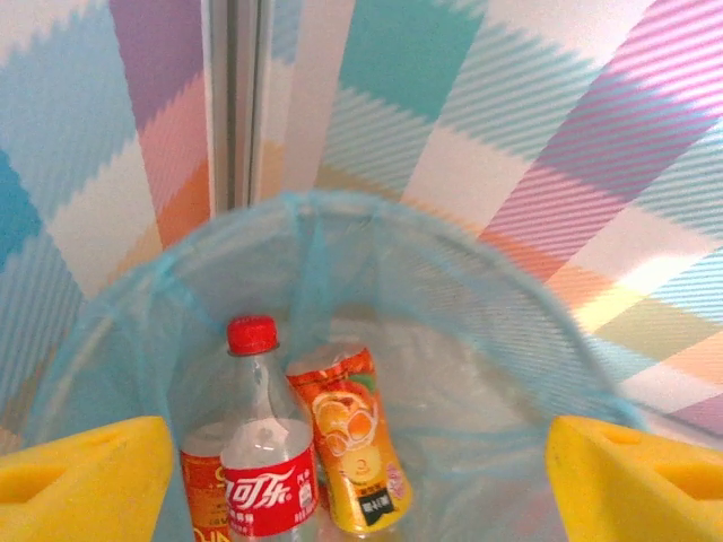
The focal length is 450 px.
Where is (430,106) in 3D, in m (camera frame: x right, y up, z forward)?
(0.061, 0.133, 0.355)

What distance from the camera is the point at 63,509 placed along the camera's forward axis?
6.1cm

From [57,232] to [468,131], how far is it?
0.984 ft

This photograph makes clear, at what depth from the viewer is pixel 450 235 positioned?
0.27 meters

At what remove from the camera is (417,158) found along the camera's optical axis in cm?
39.7

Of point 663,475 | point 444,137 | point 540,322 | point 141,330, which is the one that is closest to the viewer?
point 663,475

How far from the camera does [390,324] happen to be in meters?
0.32

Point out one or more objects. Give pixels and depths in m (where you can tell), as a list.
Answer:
- bin (475, 340): 0.274 m
- clear cola bottle (267, 452)
- orange bottle (354, 447): 0.303 m

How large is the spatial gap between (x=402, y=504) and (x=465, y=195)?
0.871 feet

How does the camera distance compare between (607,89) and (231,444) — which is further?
(607,89)

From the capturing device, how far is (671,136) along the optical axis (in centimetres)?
31.4

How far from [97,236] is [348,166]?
0.746ft

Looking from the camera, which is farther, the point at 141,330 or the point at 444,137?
the point at 444,137

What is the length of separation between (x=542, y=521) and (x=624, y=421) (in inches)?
3.25

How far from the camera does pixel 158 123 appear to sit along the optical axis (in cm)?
31.1

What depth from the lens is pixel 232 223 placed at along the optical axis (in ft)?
0.76

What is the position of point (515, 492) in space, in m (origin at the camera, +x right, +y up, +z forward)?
(0.101, -0.138, 0.276)

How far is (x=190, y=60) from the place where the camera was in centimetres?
31.7
